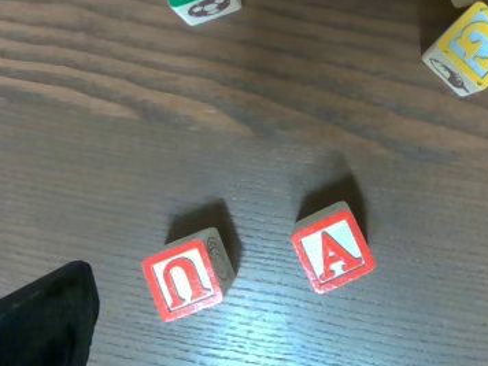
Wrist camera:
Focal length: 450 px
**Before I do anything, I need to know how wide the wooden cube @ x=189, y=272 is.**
3.7 centimetres

